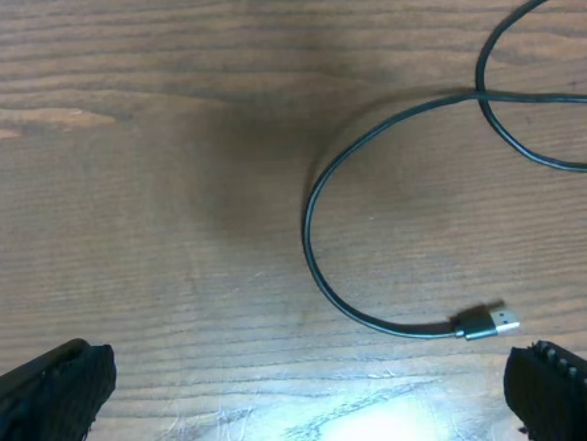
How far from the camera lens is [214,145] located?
266 mm

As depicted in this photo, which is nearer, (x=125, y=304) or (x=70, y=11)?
(x=125, y=304)

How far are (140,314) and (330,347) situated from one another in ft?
0.37

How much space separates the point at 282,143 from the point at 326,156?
0.092 ft

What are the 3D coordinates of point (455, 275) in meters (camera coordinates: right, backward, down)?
(0.097, -0.251, 0.033)

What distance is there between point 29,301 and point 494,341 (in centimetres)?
27.6

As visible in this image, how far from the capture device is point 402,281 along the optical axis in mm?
252

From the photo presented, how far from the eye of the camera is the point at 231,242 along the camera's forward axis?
0.852 feet

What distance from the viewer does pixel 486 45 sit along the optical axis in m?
0.27

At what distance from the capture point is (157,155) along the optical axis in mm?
267

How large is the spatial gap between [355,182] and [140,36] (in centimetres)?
16.7

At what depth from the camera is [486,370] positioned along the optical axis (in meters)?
0.24

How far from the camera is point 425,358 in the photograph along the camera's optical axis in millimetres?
247

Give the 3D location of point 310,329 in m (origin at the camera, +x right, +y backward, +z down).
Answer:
(0.010, -0.252, 0.064)

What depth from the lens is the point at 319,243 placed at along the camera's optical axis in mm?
257

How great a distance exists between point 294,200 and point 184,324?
0.10m

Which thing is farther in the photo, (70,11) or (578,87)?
(70,11)

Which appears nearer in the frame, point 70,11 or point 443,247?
point 443,247

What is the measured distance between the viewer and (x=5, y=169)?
271mm

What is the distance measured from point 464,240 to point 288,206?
0.11 meters

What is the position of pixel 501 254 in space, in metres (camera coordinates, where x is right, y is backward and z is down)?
(0.125, -0.251, 0.020)
